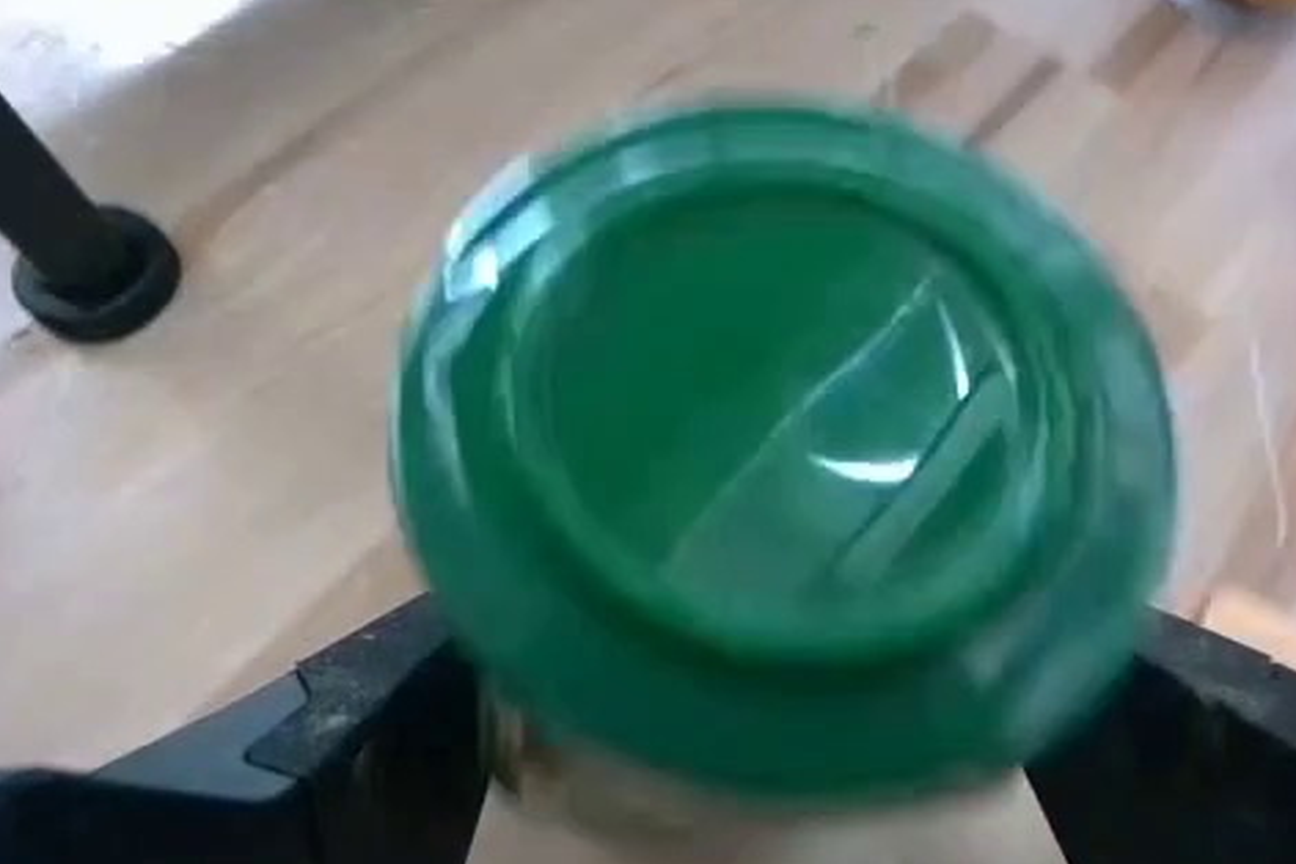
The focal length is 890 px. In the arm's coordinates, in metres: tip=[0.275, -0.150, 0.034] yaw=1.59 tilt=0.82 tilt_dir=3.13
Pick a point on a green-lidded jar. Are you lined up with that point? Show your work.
Green-lidded jar: at (785, 455)
Going straight down, the gripper lands at: (737, 590)
Gap right in the picture ≈ -0.001 m
Gap up in the picture ≈ -0.003 m
Picture right, in the arm's axes = (cos(yaw), sin(yaw)) = (cos(1.59), sin(1.59)) = (-0.019, 1.000)
Picture up, in the arm's axes = (-sin(yaw), cos(yaw)) = (-1.000, -0.019)
Move = gap right × picture right + gap up × picture up = -0.001 × (-0.019, 1.000) + (-0.003) × (-1.000, -0.019) = (0.003, -0.001) m
New position = tip + move = (0.275, -0.150) + (0.003, -0.001) = (0.278, -0.151) m
Length of the move = √(0.003² + (-0.001)²) = 0.003 m
Lined up (within 0.02 m)? 0.003 < 0.02, so yes
